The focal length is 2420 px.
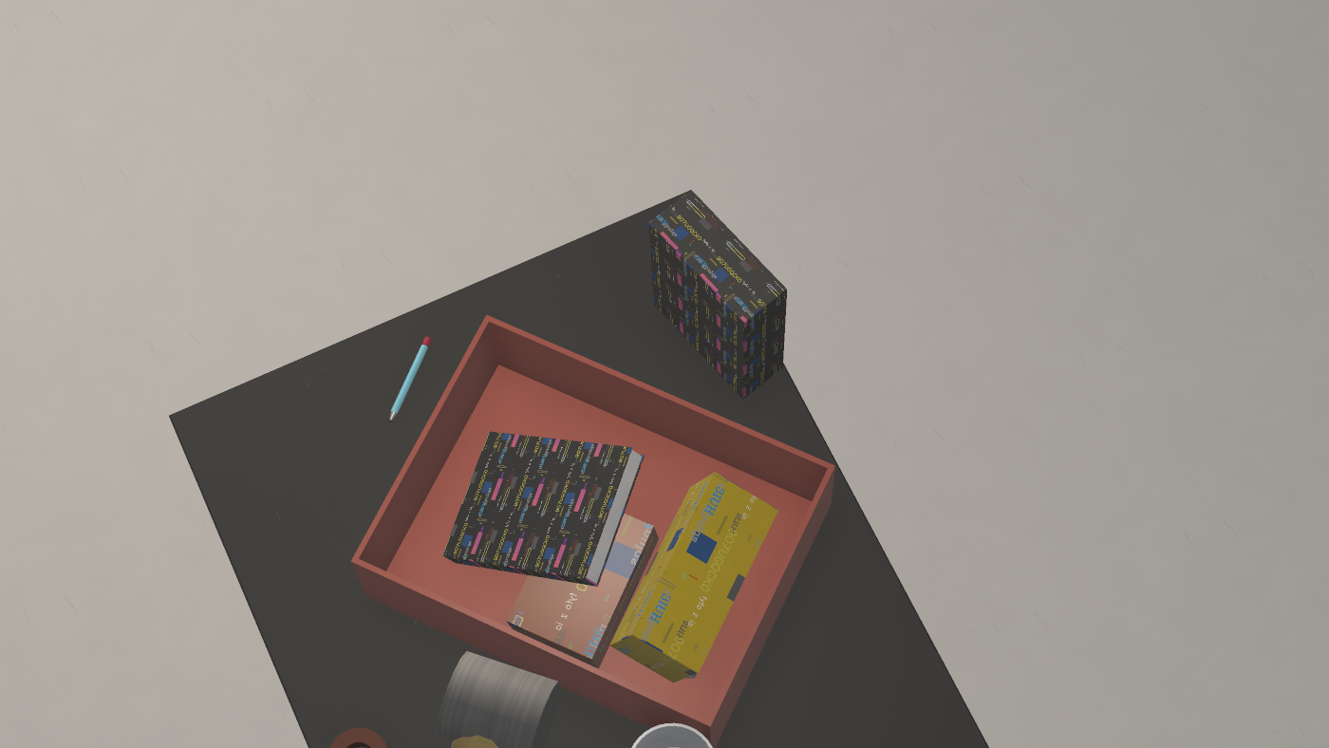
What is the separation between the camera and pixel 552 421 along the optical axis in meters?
2.614

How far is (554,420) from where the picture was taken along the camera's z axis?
2615 millimetres

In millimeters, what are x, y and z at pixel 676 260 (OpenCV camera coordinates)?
(12, -117, 2485)

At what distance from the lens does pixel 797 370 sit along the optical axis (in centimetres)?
364.2

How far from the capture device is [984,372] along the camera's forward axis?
11.920ft

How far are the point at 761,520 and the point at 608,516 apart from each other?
0.512 feet

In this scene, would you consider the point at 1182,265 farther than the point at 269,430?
Yes

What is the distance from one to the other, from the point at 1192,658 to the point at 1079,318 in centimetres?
54.8

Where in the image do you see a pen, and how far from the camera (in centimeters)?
(410, 377), 263.3 centimeters

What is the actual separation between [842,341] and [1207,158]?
0.652 metres

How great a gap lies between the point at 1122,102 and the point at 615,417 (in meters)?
1.496

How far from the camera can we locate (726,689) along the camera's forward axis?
2.375m

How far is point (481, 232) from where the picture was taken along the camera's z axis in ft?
12.284

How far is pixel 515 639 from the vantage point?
240.8 cm

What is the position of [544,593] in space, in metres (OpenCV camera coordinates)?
(-0.122, 0.223, 2.453)

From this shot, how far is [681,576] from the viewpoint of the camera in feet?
7.824

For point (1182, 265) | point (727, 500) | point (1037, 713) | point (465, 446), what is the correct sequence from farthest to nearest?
point (1182, 265)
point (1037, 713)
point (465, 446)
point (727, 500)

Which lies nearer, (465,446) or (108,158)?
(465,446)
